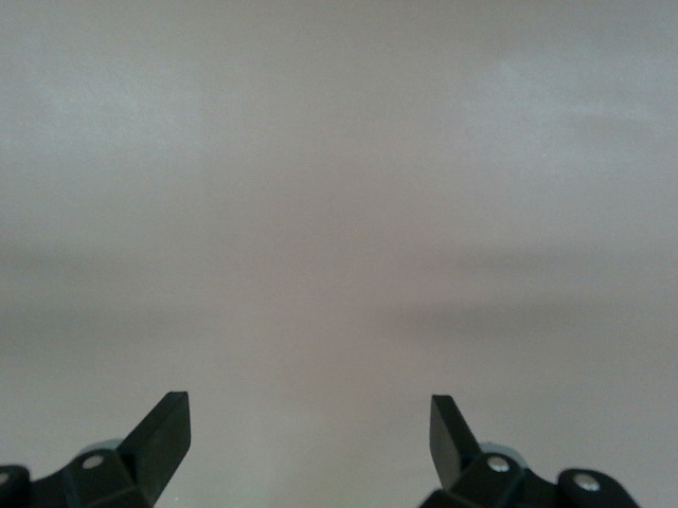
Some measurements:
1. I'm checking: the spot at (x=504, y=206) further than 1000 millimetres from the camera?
No.
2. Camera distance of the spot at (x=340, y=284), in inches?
21.0 inches from the camera.
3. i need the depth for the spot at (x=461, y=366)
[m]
0.562 metres or so.
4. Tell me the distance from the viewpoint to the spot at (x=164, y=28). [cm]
I'd say 46.6 centimetres.
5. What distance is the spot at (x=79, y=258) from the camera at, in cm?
The spot at (x=79, y=258) sits about 51.4 centimetres away.
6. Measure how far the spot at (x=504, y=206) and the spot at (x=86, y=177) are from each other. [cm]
About 52.0 centimetres, straight-line.
